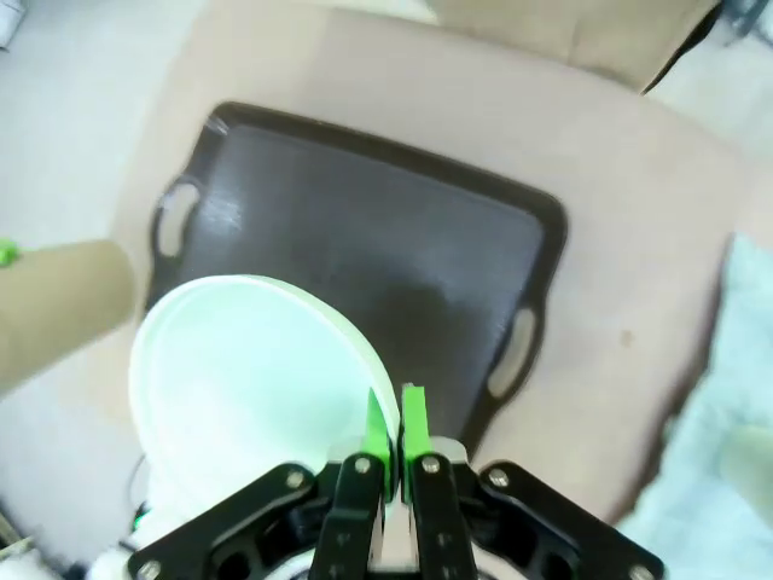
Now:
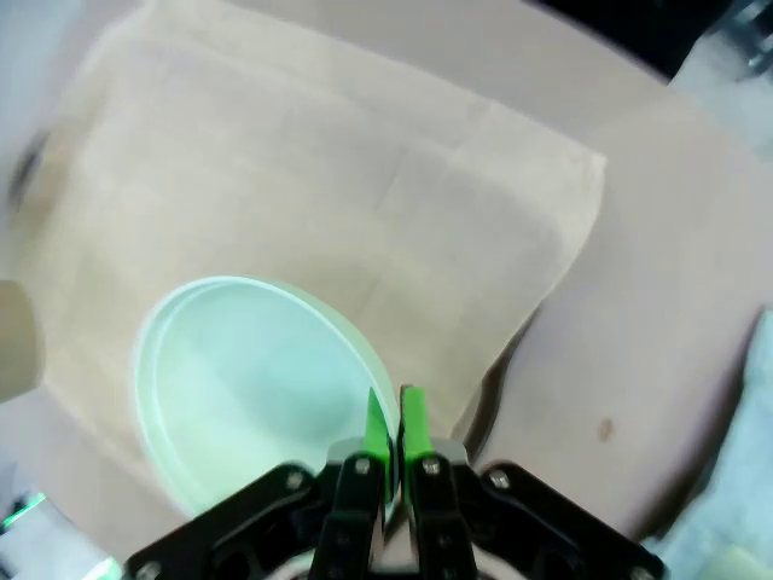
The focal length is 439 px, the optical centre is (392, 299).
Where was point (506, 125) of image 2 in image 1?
[520, 139]
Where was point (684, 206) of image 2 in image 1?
[653, 172]
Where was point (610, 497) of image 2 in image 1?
[640, 388]
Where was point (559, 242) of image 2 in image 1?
[568, 212]
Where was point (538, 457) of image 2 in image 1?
[581, 363]
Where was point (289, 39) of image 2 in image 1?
[359, 99]
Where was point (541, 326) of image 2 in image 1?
[566, 270]
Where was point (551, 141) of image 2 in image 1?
[552, 146]
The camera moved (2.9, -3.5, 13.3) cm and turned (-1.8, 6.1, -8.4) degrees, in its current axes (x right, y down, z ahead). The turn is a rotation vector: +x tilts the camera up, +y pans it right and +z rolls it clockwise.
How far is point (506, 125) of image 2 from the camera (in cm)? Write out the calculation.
Match in image 1: (520, 139)
Lens distortion: too large to triangulate
Depth by eye: about 26.3 cm
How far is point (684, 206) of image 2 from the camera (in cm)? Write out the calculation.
Match in image 1: (653, 172)
Lens distortion: too large to triangulate
Depth by eye: about 25.2 cm
